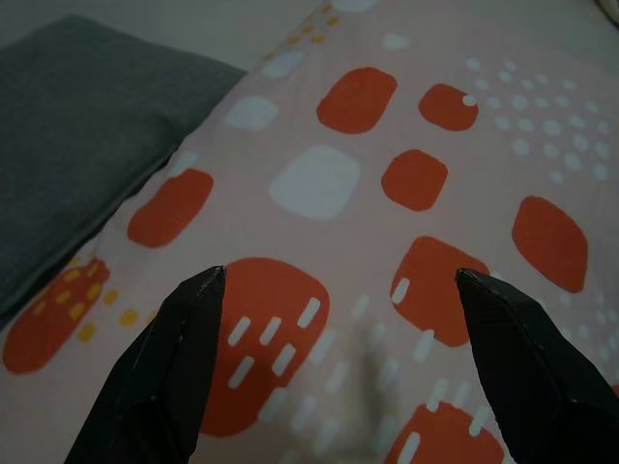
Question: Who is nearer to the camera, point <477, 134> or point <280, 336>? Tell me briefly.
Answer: Point <280, 336> sits closer.

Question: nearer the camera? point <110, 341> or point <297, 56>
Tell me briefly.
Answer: Point <110, 341> is the nearer one.

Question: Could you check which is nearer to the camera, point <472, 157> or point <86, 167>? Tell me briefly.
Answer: The closer one is point <472, 157>.

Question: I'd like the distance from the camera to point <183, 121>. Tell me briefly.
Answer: It's roughly 36.2 centimetres from the lens.

